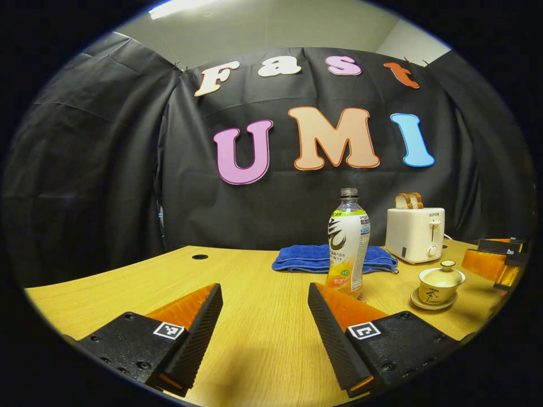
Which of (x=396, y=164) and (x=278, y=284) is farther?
(x=396, y=164)

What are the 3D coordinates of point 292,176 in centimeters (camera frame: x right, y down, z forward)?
(8.4, -12.3, 70.6)

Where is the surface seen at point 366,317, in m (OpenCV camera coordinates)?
(0.059, 0.078, 0.078)

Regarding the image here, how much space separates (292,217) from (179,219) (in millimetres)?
476

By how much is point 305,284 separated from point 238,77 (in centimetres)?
113.4

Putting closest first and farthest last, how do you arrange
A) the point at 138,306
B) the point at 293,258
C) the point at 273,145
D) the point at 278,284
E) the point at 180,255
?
the point at 138,306
the point at 278,284
the point at 293,258
the point at 180,255
the point at 273,145

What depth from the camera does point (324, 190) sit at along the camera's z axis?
26.86 inches

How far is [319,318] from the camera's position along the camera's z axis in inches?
3.96

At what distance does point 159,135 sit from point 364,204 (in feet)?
3.215

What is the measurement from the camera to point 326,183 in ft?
2.223

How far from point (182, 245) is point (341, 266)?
69.2cm

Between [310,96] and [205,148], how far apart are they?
569 millimetres

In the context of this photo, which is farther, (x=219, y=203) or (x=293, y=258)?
(x=219, y=203)

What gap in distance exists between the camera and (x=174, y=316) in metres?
0.078

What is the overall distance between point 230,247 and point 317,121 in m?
0.714

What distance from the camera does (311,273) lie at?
0.395 m

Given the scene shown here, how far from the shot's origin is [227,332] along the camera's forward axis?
0.582 feet

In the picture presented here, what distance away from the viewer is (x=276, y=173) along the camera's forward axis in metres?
0.722

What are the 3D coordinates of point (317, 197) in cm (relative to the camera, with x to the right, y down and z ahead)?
(17.8, -2.7, 69.1)

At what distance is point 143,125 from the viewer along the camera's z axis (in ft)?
2.006

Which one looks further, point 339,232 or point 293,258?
point 293,258

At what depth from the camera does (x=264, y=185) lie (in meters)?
0.735

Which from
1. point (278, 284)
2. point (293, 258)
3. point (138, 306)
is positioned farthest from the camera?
point (293, 258)
